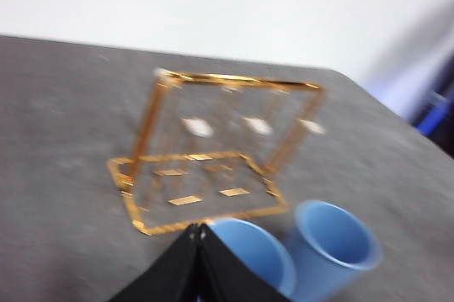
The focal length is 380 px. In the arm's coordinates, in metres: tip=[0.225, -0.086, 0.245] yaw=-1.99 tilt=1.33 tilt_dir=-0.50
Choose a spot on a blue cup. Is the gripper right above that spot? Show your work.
Blue cup: pixel (330, 245)
Spot straight below the gripper: below the image
Gap right in the image ≈ 0.208 m
Gap up in the image ≈ 0.199 m
Image right, in the arm's axes = (cos(yaw), sin(yaw)) = (cos(-1.99), sin(-1.99)) = (-0.407, -0.913)
Image up, in the arm's axes = (-sin(yaw), cos(yaw)) = (0.913, -0.407)
Move = gap right × image right + gap up × image up = 0.208 × (-0.407, -0.913) + 0.199 × (0.913, -0.407) = (0.097, -0.271) m
Target = tip + move = (0.225, -0.086) + (0.097, -0.271) = (0.322, -0.357) m
Distance to move = √(0.097² + (-0.271)²) = 0.288 m
Lined up (within 0.02 m)? 0.288 ≥ 0.02, so no
